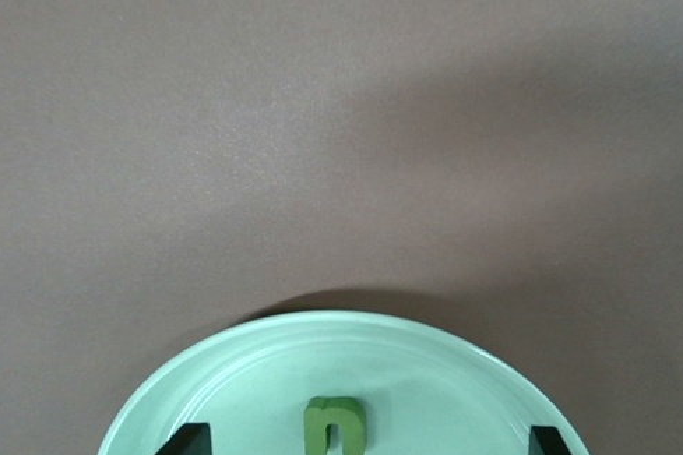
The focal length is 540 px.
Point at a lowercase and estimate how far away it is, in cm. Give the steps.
Position in the image: (333, 408)
Edges: (305, 429), (366, 429)
Apparent span = 366 - 305 = 61 px
True span: about 2.4 cm
Depth = focal length * true span / apparent span = 540 * 2.4 / 61 = 21.2 cm
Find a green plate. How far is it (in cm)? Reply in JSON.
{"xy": [442, 373], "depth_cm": 20.7}
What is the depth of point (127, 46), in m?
0.190
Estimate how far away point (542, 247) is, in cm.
19.9
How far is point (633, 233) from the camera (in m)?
0.196
